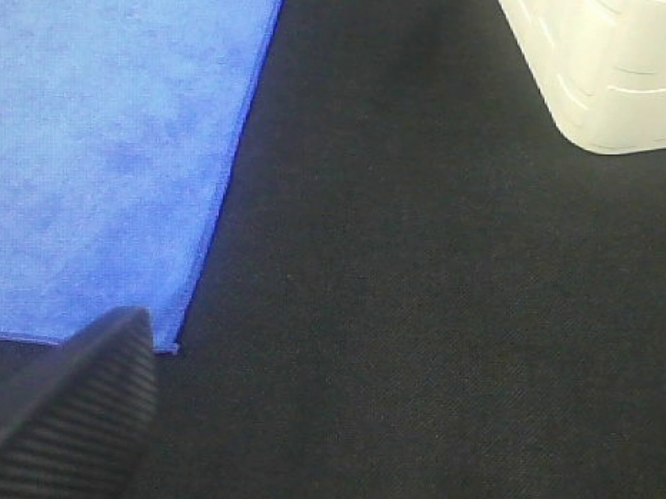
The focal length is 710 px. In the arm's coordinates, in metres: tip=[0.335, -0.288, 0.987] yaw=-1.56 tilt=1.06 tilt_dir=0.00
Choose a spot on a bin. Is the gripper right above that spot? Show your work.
Bin: at (659, 7)
Where the gripper would land: below the picture
Offset right in the picture: about 0.133 m
Offset up in the picture: about 0.231 m
Picture right, in the arm's axes = (cos(yaw), sin(yaw)) = (cos(-1.56), sin(-1.56)) = (0.011, -1.000)
Picture up, in the arm's axes = (-sin(yaw), cos(yaw)) = (1.000, 0.011)
Move = offset right * picture right + offset up * picture up = 0.133 * (0.011, -1.000) + 0.231 * (1.000, 0.011) = (0.232, -0.130) m
New position = tip + move = (0.335, -0.288) + (0.232, -0.130) = (0.567, -0.418) m
Distance to move = sqrt(0.232^2 + (-0.130)^2) = 0.266 m
Lined up (within 0.02 m)? 0.266 >= 0.02, so no
